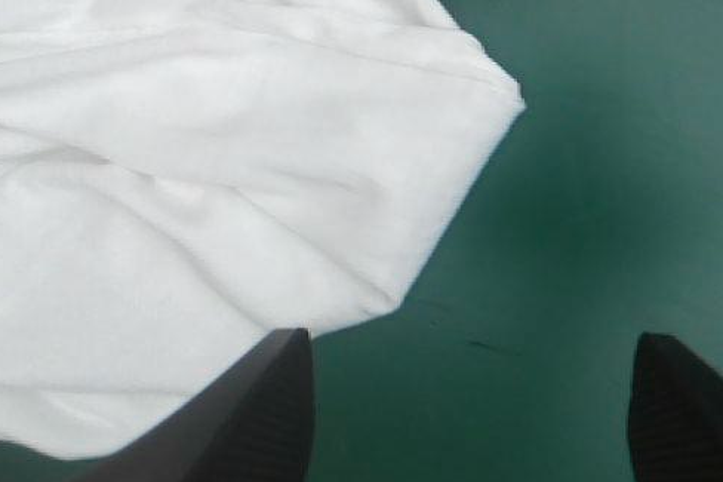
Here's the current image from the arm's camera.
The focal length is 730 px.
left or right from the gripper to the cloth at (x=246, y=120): Left
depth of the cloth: 0.215 m
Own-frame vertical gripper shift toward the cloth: Up
